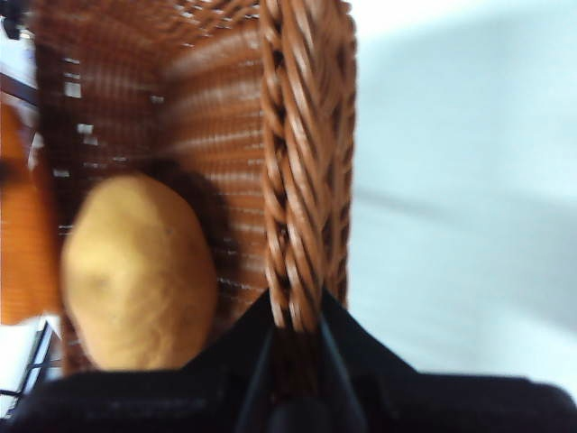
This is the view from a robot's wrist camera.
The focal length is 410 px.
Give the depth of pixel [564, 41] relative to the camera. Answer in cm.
26.3 cm
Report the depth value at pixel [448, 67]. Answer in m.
0.308 m
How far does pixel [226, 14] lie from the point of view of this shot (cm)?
18.7 cm
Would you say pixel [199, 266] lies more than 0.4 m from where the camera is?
no
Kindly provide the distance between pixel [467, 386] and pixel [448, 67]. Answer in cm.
30.0 cm
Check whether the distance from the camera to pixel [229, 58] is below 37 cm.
yes
